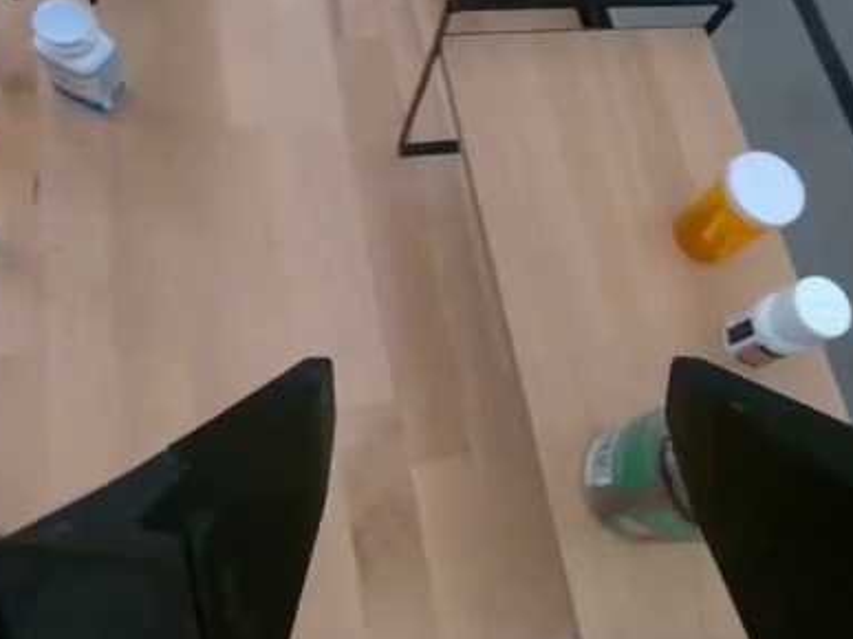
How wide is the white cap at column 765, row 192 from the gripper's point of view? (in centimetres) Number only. 4.7
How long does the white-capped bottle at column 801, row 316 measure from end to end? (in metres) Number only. 0.068
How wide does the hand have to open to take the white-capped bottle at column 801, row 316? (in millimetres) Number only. 33
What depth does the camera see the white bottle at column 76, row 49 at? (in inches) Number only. 19.3
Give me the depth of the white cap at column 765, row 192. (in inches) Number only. 15.4
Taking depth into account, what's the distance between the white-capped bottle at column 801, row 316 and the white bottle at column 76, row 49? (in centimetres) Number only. 48.4
